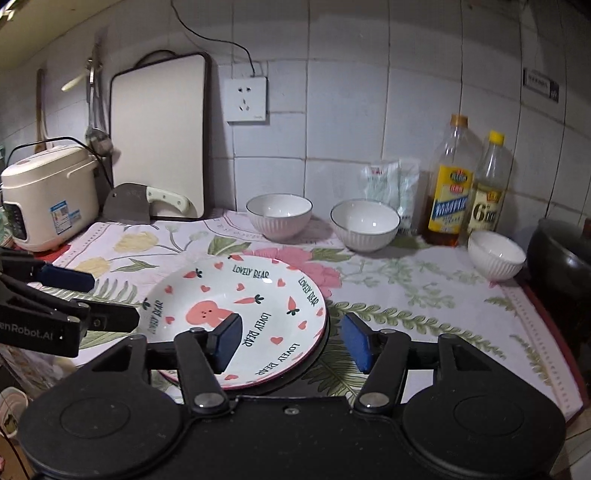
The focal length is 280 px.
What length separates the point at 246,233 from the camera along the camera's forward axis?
526mm

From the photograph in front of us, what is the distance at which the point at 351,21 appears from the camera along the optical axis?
39.9cm

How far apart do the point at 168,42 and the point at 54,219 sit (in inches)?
17.93

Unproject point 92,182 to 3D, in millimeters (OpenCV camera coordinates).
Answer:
(-499, -151, 548)

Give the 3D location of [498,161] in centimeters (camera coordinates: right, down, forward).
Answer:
(40.1, -16.2, 43.2)

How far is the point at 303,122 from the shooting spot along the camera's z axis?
51.1 cm

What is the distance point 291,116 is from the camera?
1.668 ft

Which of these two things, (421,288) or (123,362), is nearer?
(123,362)

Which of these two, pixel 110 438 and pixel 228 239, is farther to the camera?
pixel 228 239

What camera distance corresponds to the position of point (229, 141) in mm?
550

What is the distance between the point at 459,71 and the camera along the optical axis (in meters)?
0.40

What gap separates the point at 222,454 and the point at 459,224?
1.850 ft

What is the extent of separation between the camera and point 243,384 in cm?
19.2

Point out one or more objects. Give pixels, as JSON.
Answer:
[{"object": "rice cooker", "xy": [48, 195]}]

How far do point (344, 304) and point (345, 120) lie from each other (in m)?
0.34

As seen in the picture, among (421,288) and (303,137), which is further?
(303,137)

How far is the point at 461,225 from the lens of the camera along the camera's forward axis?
19.32 inches

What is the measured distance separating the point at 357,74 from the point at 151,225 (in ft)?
1.68
